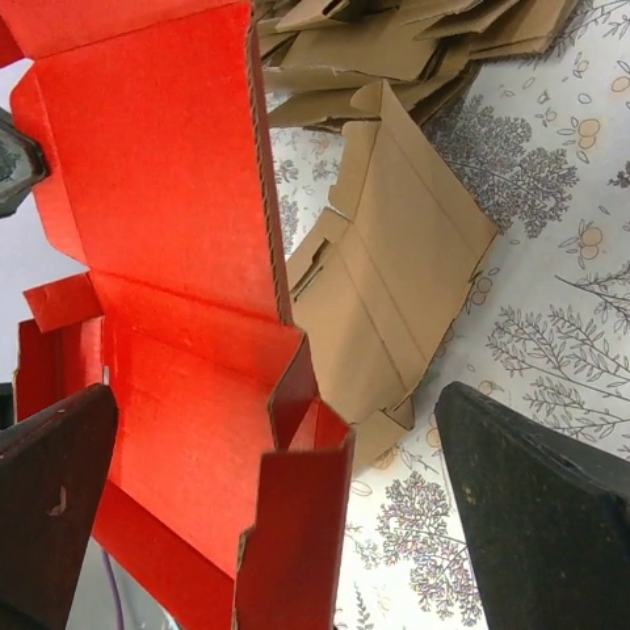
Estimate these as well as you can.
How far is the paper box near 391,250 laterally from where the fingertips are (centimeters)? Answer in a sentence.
The lateral shift required before the jaws line up with the paper box near 391,250 is 7.0 cm right.
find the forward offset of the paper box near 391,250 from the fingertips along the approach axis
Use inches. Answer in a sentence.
The gripper's remaining advance to be level with the paper box near 391,250 is 7.0 in.
